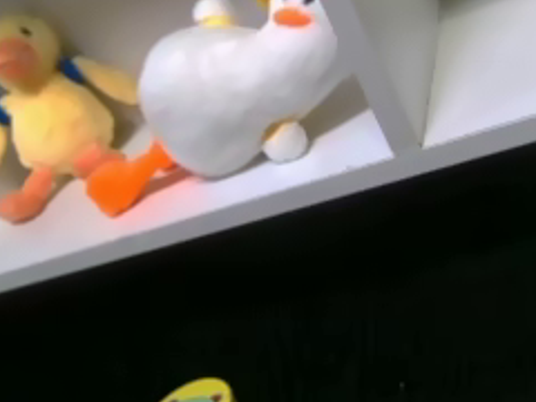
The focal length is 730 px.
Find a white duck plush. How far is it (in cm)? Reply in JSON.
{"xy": [235, 81], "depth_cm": 34.6}
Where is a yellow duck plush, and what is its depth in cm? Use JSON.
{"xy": [56, 119], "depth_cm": 46.7}
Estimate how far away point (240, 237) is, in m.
0.500
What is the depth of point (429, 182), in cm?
45.6
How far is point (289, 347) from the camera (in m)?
0.385
